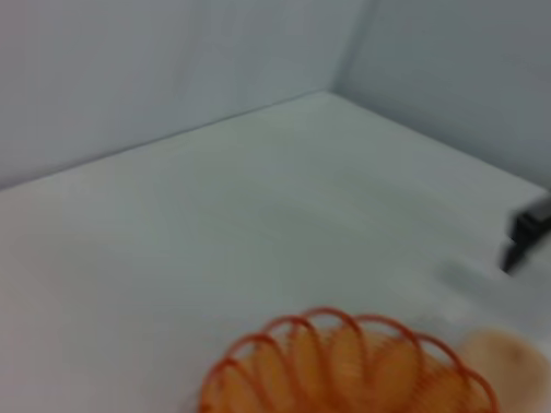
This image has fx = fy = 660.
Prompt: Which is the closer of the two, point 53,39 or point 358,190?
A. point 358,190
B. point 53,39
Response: B

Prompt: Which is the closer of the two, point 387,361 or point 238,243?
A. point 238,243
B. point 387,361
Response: B

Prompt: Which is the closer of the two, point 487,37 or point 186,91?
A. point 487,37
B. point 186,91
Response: B

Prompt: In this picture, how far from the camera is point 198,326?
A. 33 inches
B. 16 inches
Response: B

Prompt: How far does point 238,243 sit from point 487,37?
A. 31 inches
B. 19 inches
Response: B

